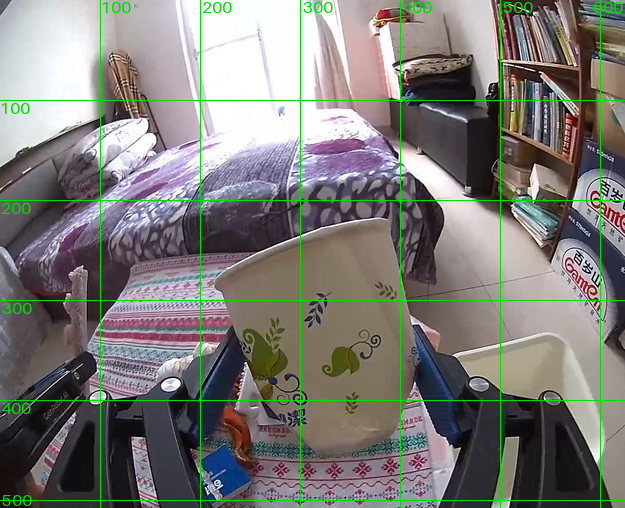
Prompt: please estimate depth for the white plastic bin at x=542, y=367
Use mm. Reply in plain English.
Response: The distance from the camera to the white plastic bin at x=542, y=367 comes out to 275 mm.

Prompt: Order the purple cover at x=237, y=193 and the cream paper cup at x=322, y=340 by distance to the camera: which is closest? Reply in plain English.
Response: In the depth comparison of the purple cover at x=237, y=193 and the cream paper cup at x=322, y=340, the closer one is the cream paper cup.

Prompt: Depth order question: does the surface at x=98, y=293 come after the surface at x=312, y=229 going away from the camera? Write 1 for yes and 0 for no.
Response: 1

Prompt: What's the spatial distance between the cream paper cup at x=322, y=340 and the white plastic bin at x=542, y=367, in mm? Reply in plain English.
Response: In the real scene, the cream paper cup at x=322, y=340 and the white plastic bin at x=542, y=367 are separated by 412 mm, point to point.

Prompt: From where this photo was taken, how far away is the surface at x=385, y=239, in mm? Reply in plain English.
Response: In camera coordinates, the surface at x=385, y=239 has a depth of 98 mm.

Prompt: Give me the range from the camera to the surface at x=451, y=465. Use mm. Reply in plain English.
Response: Along the camera's viewing axis, the surface at x=451, y=465 is 186 mm out.

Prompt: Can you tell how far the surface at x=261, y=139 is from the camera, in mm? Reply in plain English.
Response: In camera coordinates, the surface at x=261, y=139 has a depth of 1101 mm.

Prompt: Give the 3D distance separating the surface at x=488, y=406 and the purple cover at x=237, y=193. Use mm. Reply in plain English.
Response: The vector from the surface at x=488, y=406 to the purple cover at x=237, y=193 has a length of 621 mm.

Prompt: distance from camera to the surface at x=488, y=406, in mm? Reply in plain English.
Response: Measured from the camera, the surface at x=488, y=406 is 56 mm away.

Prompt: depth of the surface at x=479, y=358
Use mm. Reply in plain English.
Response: The picture puts the surface at x=479, y=358 at a depth of 284 mm.

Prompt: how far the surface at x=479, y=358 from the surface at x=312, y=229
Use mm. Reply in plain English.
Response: The direct distance between the surface at x=479, y=358 and the surface at x=312, y=229 works out to 394 mm.

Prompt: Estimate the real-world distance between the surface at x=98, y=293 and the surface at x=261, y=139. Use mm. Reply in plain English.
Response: The surface at x=98, y=293 and the surface at x=261, y=139 sit about 886 mm from each other.

